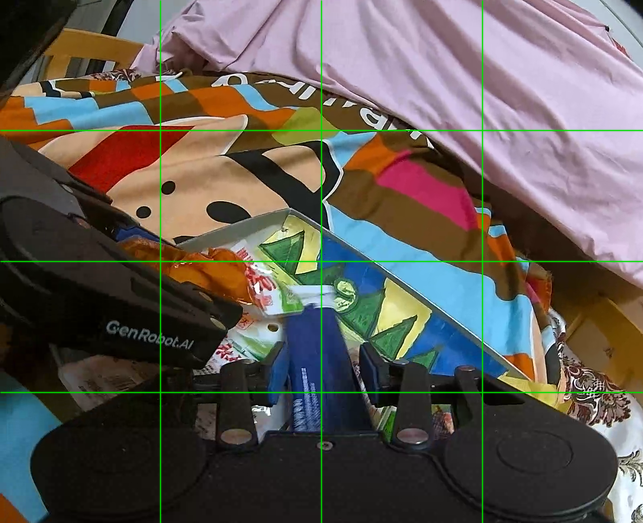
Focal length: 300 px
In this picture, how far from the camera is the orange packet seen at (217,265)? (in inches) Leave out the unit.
6.5
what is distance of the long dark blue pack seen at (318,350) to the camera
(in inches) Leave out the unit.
5.6
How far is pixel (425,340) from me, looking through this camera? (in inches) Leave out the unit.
10.3
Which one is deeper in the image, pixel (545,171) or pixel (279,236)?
pixel (545,171)
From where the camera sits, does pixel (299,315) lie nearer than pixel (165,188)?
Yes.
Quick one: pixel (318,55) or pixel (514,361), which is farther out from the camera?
pixel (318,55)
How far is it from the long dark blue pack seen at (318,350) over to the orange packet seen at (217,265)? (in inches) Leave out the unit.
3.0
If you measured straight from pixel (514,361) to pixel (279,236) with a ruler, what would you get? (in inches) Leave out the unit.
11.4
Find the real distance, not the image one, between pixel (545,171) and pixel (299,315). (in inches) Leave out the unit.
18.4
